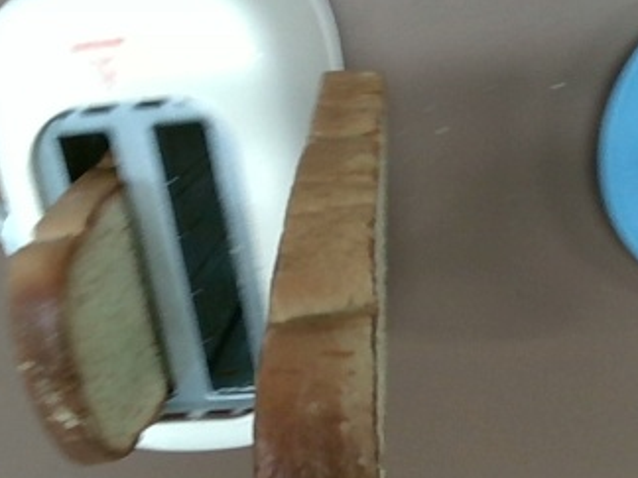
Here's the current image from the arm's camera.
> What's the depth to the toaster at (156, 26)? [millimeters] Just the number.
300
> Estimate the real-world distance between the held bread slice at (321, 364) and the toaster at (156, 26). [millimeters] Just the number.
218
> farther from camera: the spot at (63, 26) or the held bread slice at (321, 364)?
spot at (63, 26)
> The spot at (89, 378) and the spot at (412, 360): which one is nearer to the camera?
spot at (89, 378)
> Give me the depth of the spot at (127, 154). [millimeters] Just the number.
326
